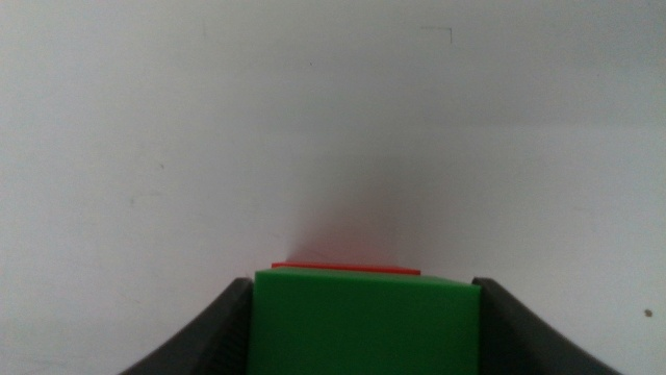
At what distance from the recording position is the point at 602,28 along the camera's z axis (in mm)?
230

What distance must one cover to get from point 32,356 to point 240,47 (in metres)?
0.164

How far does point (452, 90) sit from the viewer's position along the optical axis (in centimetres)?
22.2

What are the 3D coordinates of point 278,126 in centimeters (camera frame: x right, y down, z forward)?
(-2.5, -2.7, 21.5)

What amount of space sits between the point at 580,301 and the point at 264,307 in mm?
163

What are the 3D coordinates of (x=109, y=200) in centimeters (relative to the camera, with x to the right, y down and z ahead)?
(-9.9, 0.6, 21.0)

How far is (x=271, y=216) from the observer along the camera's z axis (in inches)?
8.27

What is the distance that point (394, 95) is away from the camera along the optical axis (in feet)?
0.723

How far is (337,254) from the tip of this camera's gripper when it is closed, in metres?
0.090

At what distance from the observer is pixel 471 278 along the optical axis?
0.689 ft

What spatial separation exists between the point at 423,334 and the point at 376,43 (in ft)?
0.508

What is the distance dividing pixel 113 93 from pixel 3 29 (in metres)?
0.062

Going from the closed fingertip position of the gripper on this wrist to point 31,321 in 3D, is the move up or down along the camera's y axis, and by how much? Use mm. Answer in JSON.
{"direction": "down", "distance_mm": 27}

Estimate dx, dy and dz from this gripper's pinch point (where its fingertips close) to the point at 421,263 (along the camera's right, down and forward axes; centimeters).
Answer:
(3.3, 0.3, 9.2)

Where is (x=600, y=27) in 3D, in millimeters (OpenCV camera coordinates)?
(130, -77, 230)

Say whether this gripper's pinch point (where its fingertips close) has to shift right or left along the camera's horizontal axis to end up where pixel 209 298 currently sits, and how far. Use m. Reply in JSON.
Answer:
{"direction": "left", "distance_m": 0.060}

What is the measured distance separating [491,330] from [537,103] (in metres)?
0.155

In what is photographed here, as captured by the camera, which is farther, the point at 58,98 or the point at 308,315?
the point at 58,98

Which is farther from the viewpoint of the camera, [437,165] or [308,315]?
[437,165]

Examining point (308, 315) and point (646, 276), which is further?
point (646, 276)

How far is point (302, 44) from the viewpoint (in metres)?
0.220

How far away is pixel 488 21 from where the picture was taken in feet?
0.752

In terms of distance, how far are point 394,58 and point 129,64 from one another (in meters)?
0.123

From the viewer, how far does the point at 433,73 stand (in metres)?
0.223

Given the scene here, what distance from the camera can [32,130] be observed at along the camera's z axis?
0.213 meters
